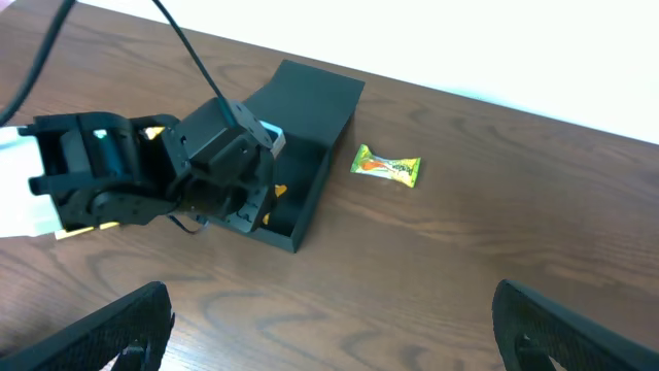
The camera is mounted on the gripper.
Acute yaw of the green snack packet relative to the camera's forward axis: 77°
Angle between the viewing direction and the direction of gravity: 27°
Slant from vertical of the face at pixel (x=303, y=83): 89°
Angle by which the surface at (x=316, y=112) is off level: 28°
